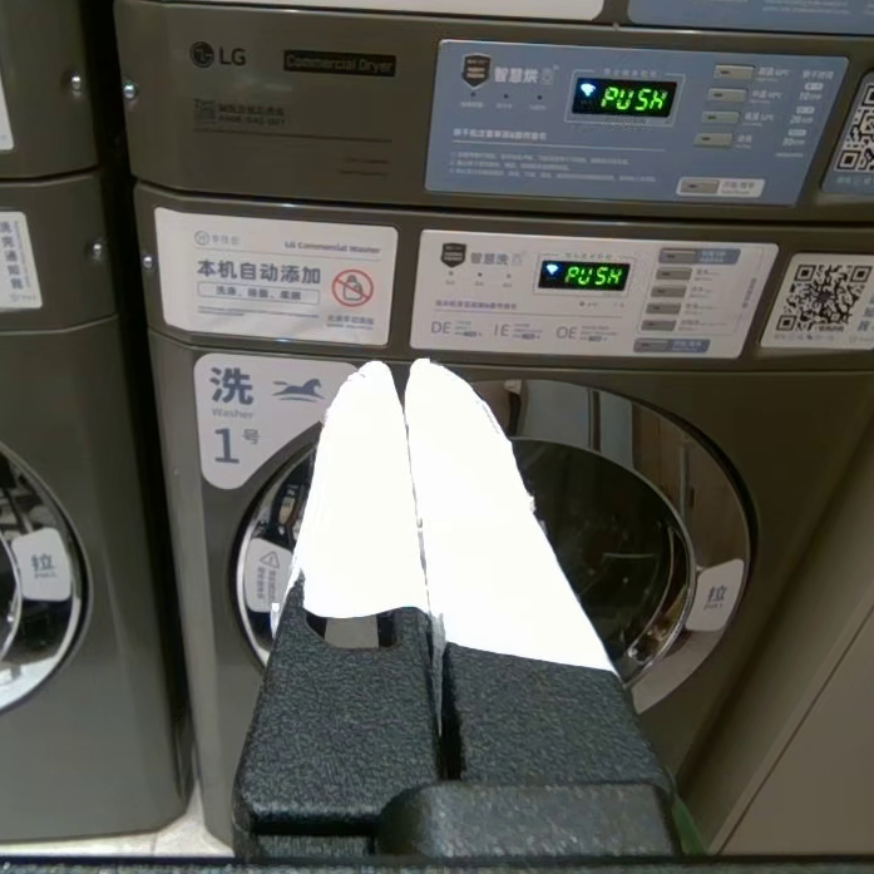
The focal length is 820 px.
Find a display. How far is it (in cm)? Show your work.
Pixel: (607, 98)
Opposite edges: (575, 95), (674, 100)
Apparent span = sqrt((674 - 575)**2 + (100 - 95)**2) = 99 px
Real span ~ 6.7 cm
Depth = focal length * real span / apparent span = 820 * 6.7 / 99 = 55.5 cm
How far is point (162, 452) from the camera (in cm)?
78.2
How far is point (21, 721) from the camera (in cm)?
98.2
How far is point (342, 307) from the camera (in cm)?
64.1
